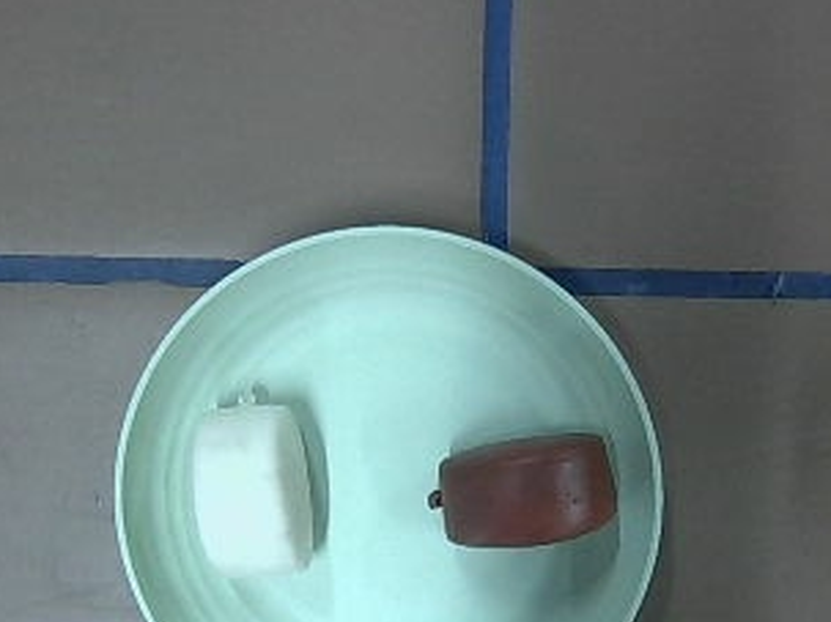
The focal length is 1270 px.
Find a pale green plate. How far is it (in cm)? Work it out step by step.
Position in the image: (415, 346)
Endpoints: (116, 495), (662, 495)
Span in the image = 662 - 116 = 546 px
Actual span ~ 19.8 cm
Depth = focal length * actual span / span in the image = 1270 * 19.8 / 546 = 46.1 cm
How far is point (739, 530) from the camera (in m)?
0.491
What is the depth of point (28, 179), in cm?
47.1
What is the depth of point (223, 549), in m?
0.454
